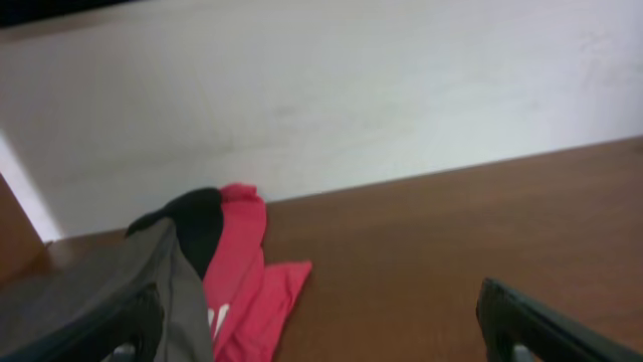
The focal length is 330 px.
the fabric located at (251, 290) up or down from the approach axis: down
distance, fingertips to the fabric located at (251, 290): 331 millimeters
